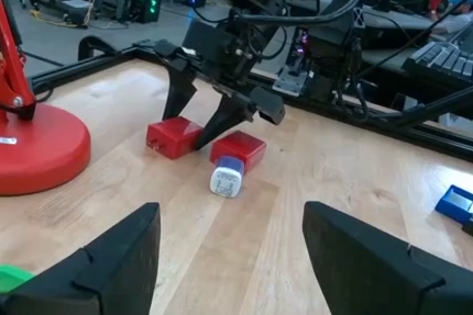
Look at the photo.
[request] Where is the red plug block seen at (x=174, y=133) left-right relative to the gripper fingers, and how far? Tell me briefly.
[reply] Should be 38 millimetres to the left.
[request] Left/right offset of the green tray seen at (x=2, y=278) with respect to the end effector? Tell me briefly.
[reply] It's 106 millimetres to the left.
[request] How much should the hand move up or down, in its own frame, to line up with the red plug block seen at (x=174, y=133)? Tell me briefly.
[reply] Go 63 millimetres down.
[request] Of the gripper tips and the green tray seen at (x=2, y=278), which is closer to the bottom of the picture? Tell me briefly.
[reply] The green tray seen at (x=2, y=278) is nearer the bottom of the picture than the gripper tips.
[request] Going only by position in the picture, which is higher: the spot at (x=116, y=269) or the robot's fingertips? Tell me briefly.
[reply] The robot's fingertips are higher in the picture.
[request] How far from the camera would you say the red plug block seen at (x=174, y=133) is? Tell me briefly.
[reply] I'd estimate 406 millimetres.
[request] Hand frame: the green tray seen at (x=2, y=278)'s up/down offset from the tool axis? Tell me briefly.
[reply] Looks like 63 millimetres down.
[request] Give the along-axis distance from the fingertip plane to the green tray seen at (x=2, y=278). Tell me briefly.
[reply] Something like 45 millimetres.
